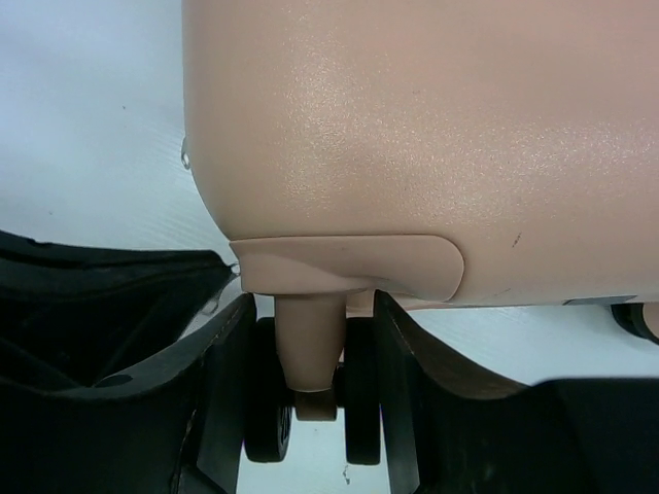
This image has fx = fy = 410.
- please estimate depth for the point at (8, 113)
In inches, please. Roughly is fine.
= 13
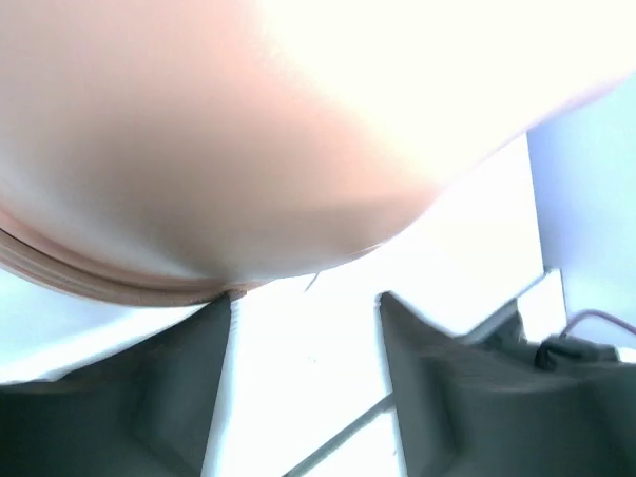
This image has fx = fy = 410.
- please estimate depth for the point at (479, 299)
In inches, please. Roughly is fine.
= 21
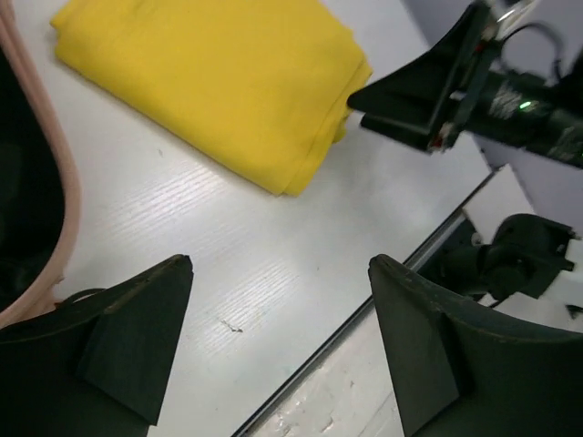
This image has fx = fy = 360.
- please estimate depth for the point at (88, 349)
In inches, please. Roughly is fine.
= 3
